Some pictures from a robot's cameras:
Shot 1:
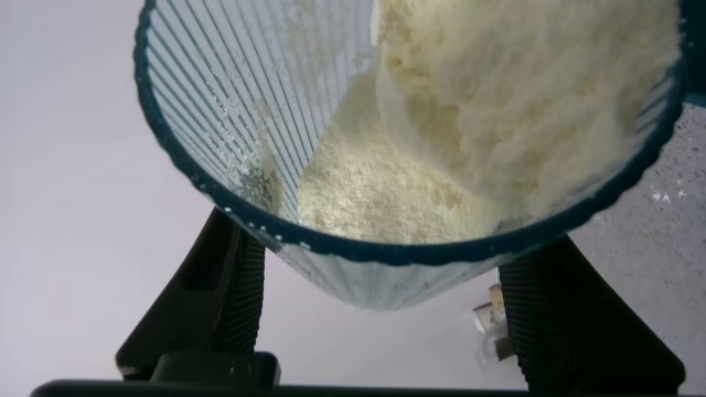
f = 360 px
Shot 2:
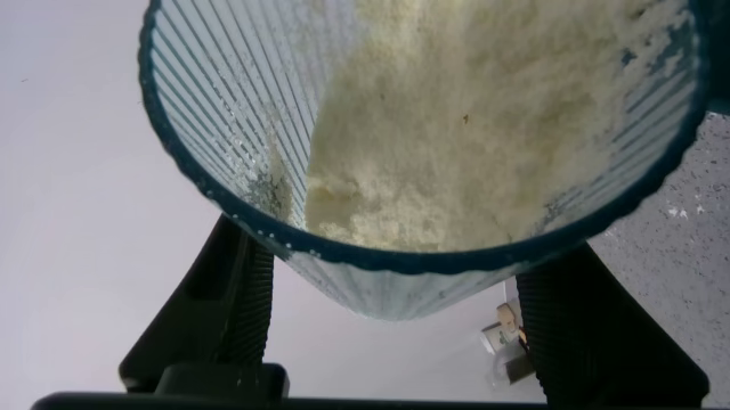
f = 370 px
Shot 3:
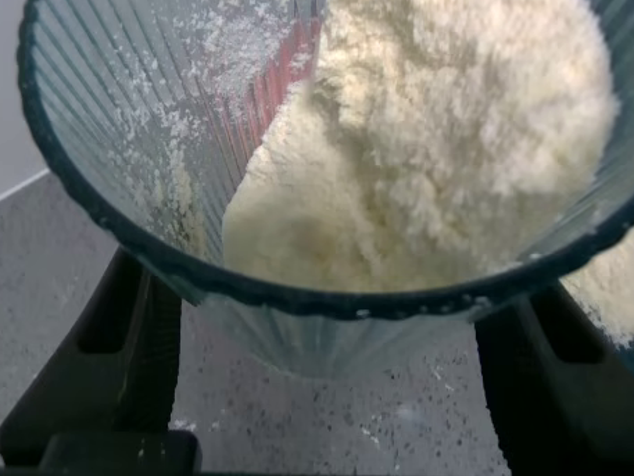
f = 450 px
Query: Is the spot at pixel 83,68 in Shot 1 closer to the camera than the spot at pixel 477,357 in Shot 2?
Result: Yes.
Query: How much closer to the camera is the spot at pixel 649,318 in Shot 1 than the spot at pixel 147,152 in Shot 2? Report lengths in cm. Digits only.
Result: 15.9
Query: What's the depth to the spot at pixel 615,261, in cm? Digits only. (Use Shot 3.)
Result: 28.2
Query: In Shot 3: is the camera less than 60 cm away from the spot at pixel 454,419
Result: Yes.
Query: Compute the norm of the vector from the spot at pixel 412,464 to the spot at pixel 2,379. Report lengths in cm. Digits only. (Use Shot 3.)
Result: 30.8
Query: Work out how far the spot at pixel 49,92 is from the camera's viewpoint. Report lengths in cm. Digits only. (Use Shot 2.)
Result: 44.8
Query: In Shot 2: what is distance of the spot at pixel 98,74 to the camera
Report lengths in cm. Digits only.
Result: 46.4
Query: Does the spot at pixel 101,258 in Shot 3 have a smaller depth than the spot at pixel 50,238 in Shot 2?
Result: Yes.
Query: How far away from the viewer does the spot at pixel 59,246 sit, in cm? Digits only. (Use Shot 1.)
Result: 60.2
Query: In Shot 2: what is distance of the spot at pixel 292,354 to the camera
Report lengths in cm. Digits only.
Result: 87.6
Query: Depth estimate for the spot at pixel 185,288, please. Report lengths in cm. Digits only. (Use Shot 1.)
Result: 8.2
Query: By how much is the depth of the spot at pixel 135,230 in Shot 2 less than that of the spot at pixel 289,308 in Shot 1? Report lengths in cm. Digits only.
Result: 24.9
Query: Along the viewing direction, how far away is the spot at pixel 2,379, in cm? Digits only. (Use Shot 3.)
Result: 32.9
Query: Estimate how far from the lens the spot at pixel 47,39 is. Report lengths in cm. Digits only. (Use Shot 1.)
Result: 43.3
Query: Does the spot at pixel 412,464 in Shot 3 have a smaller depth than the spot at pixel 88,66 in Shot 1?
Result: Yes.
